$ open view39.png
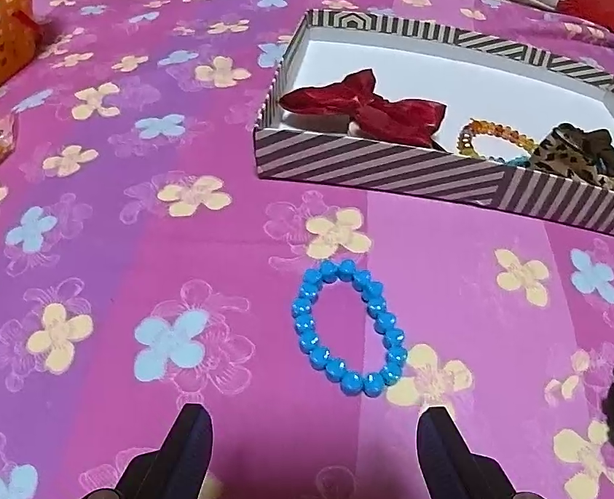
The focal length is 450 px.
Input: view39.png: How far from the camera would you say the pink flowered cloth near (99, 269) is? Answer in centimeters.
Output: around 22.9 centimeters
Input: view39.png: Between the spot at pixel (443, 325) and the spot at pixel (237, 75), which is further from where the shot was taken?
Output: the spot at pixel (237, 75)
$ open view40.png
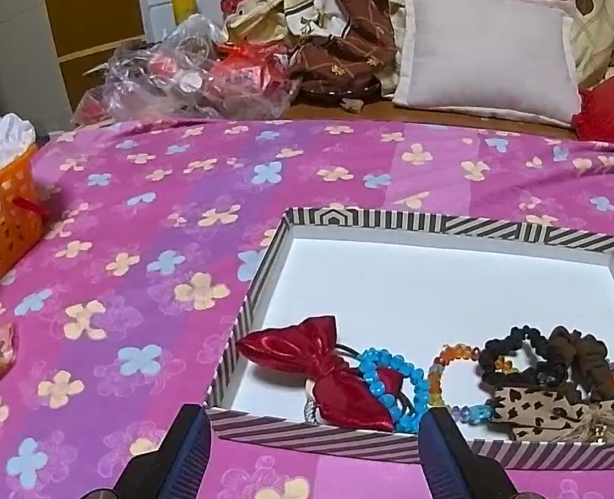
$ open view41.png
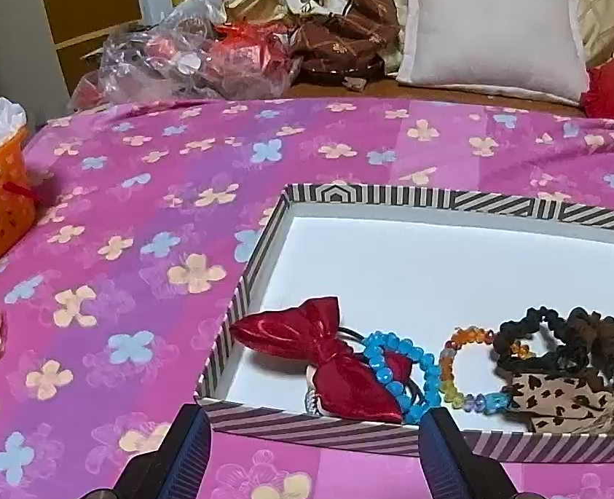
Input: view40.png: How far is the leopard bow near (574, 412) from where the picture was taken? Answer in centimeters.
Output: around 23.0 centimeters
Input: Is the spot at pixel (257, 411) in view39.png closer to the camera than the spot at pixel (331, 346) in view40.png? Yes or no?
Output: yes
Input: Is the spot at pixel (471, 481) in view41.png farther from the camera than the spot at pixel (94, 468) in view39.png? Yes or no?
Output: no
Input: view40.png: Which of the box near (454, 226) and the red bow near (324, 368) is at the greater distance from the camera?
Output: the box
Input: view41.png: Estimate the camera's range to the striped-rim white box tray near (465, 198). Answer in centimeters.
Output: around 36.8 centimeters
